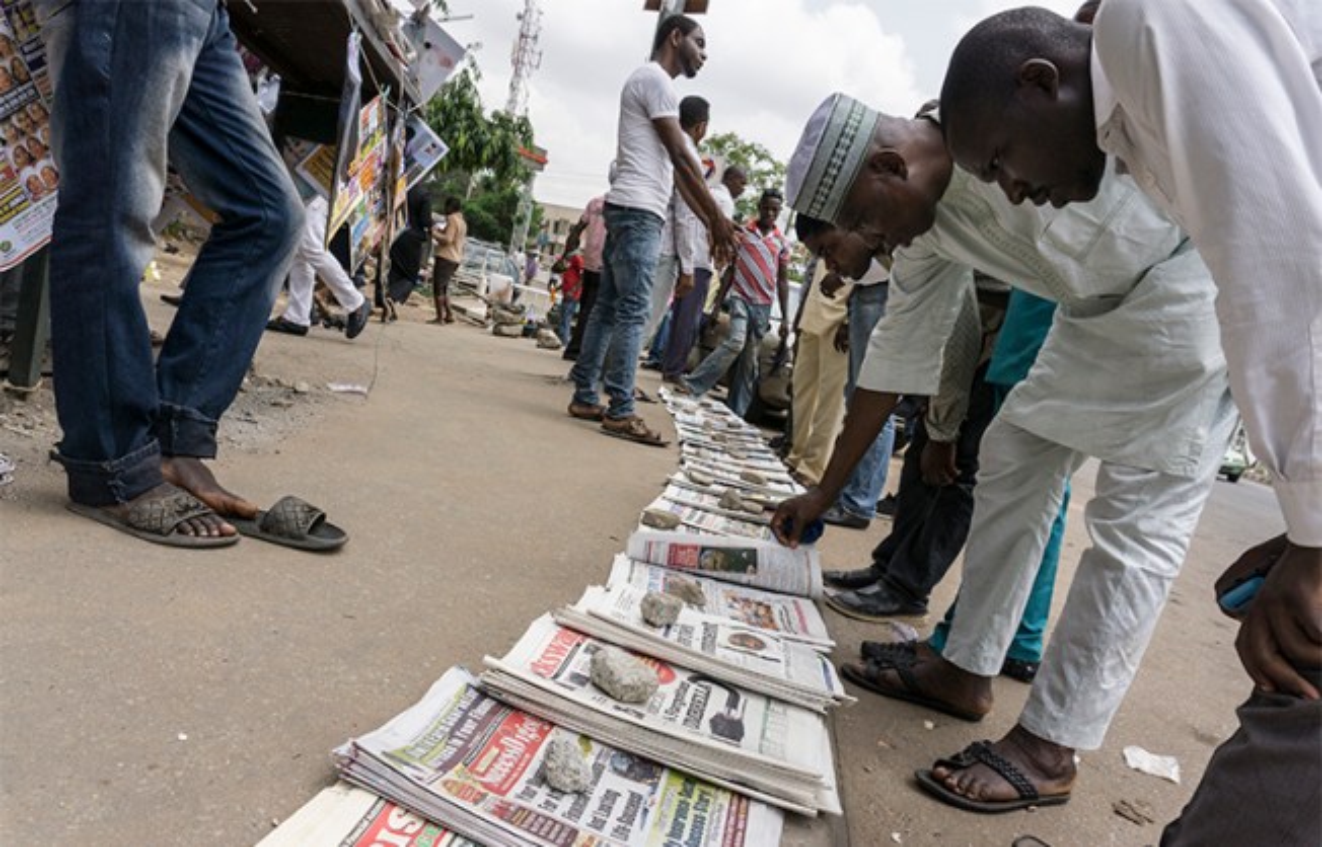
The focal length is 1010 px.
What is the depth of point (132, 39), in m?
1.358
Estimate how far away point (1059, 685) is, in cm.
132.7
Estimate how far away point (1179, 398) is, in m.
1.288
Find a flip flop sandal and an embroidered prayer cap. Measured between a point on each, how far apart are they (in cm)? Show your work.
Flip flop sandal: pixel (161, 519), depth ≈ 141.3 cm
Embroidered prayer cap: pixel (830, 157), depth ≈ 153.1 cm
Offset in the image plane ≈ 109.4 cm
Depth offset = 153.1 - 141.3 = 11.8 cm
Straight-line distance = √(offset in the image plane² + depth offset²) = √(109.4² + 11.8²) = 110.0 cm
